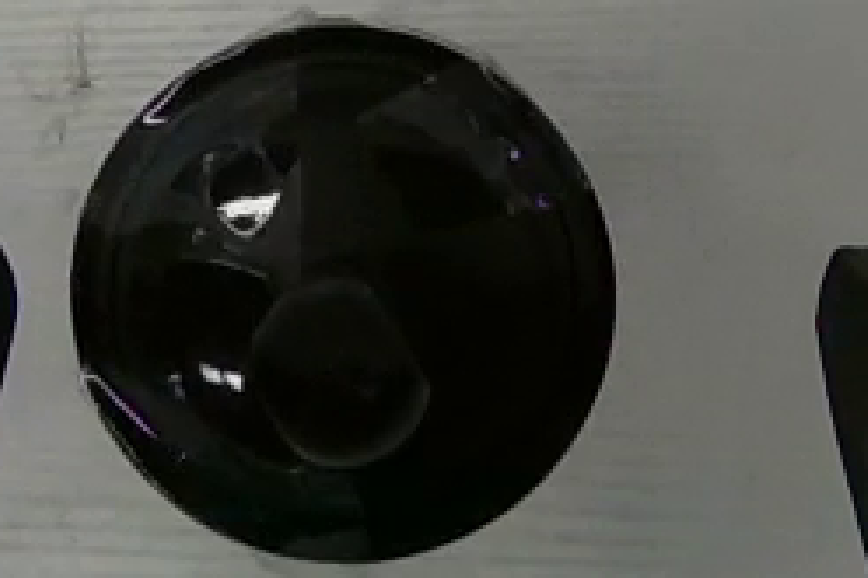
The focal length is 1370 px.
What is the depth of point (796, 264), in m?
0.27
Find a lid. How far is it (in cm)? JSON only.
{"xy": [344, 296], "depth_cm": 13.3}
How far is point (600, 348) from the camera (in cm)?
15.6
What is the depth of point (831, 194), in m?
0.27
